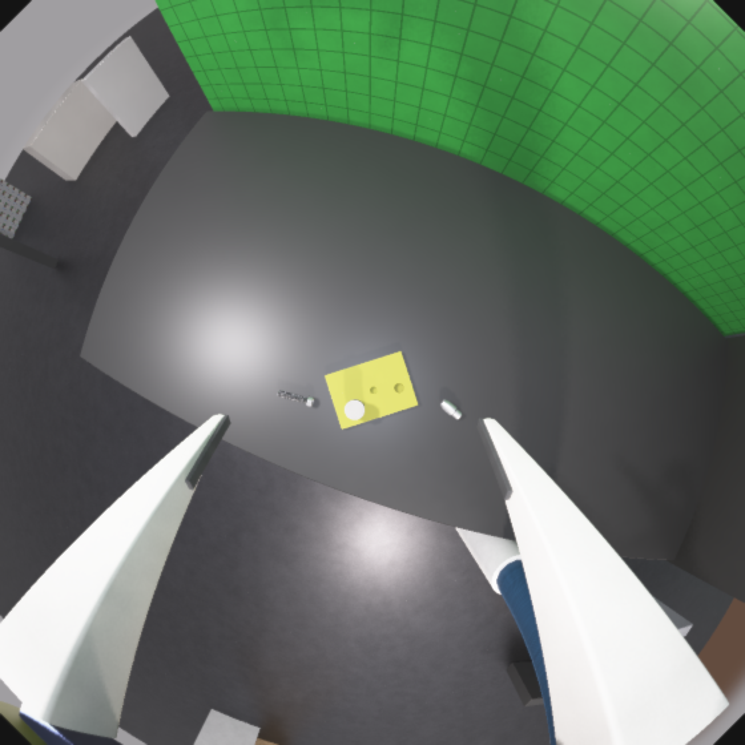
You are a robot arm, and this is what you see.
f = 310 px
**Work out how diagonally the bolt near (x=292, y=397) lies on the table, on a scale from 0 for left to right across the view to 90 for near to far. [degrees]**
14

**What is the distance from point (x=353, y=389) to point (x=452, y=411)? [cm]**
15.2

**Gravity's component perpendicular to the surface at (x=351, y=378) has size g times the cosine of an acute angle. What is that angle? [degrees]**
0

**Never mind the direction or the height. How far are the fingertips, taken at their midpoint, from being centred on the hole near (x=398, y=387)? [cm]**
5.2

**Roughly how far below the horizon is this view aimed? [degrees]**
87

